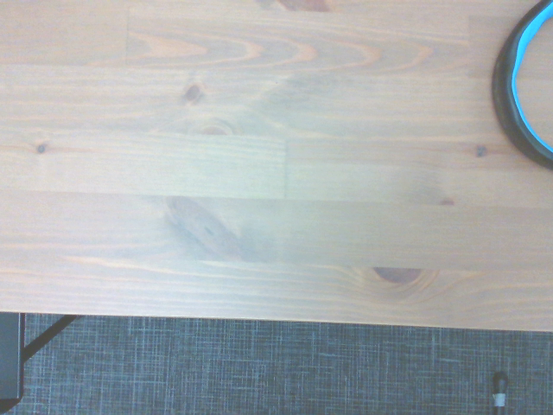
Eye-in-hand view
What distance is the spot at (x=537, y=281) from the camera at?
About 362 millimeters from the camera.
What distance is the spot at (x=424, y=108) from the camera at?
About 370 millimeters from the camera.
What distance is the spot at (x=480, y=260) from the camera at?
About 364 millimeters from the camera.
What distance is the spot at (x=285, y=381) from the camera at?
About 1038 millimeters from the camera.
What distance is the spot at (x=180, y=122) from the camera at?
About 372 millimeters from the camera.
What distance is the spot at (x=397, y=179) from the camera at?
About 368 millimeters from the camera.
